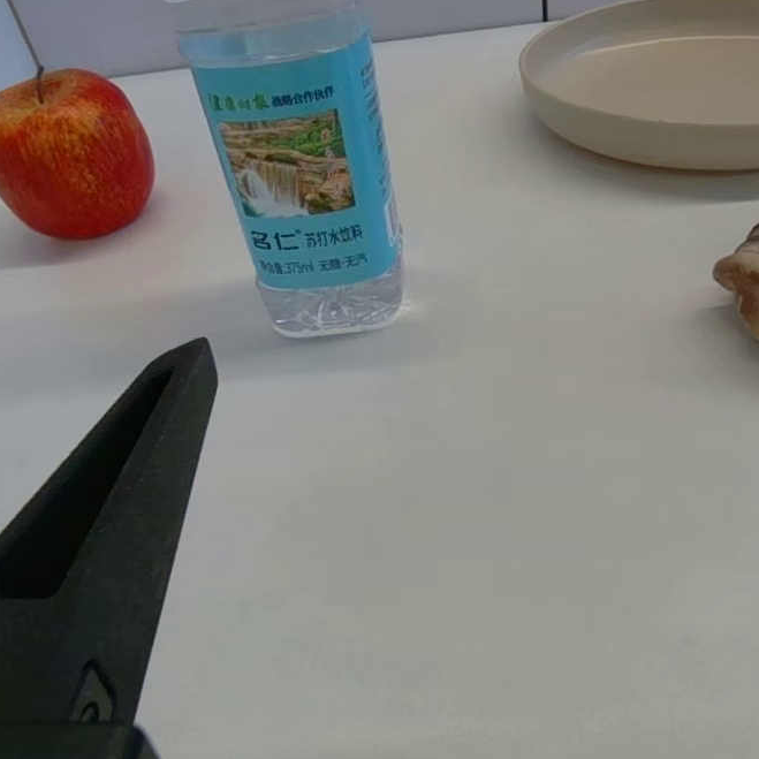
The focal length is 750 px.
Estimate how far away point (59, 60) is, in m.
0.599
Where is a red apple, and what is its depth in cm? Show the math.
Pixel: (61, 144)
Edge pixels: (29, 79), (105, 233)
Apparent size = sqrt((105 - 29)^2 + (233 - 79)^2) = 172 px
Actual size ≈ 8.3 cm
Distance = focal length * actual size / apparent size = 750 * 8.3 / 172 = 36.2 cm
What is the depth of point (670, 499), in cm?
21.9
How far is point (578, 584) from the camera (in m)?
0.201
